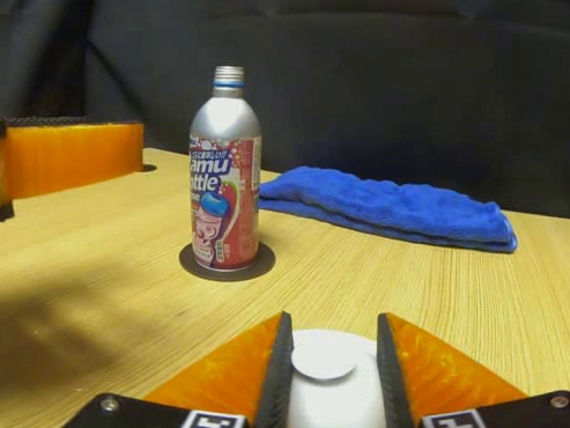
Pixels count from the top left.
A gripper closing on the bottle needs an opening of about 5.8 centimetres.
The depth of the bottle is 27.9 centimetres.
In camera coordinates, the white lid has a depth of 8.9 centimetres.
